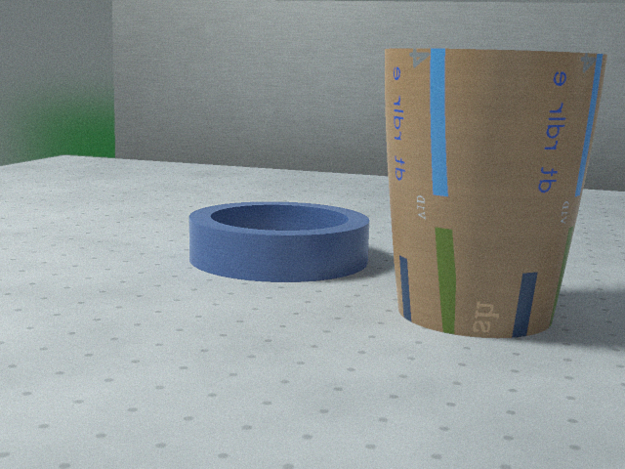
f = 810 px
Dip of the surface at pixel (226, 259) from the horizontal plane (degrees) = 90°
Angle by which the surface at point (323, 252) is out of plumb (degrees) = 0°
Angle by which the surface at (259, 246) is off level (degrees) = 90°
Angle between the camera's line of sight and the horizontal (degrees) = 12°
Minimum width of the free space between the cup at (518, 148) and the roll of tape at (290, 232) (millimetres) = 43 millimetres
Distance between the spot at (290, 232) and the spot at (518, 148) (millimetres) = 139 millimetres
